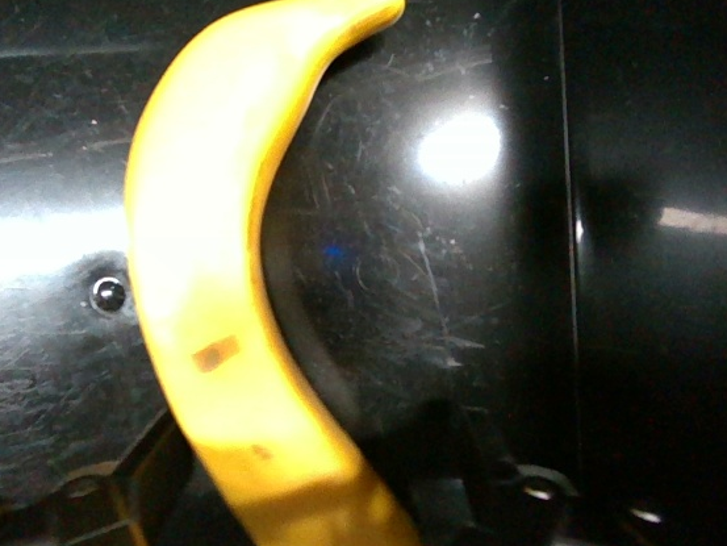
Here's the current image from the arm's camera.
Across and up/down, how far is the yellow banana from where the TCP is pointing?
Along its own axes, the gripper should go toward the yellow banana by 2.3 cm to the left and 10.0 cm up.
